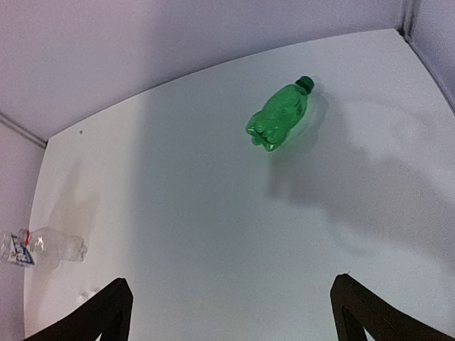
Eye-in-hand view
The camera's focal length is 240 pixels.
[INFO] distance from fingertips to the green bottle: 28.5cm
